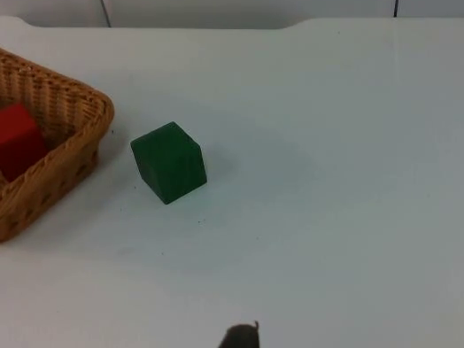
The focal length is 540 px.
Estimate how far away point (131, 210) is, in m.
0.53
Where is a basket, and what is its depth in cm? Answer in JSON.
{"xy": [73, 114], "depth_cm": 56.5}
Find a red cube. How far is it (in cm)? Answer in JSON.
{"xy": [22, 145], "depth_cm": 51.6}
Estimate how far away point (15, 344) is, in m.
0.44
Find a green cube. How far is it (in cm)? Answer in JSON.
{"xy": [168, 157], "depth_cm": 49.7}
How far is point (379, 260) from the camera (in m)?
0.47
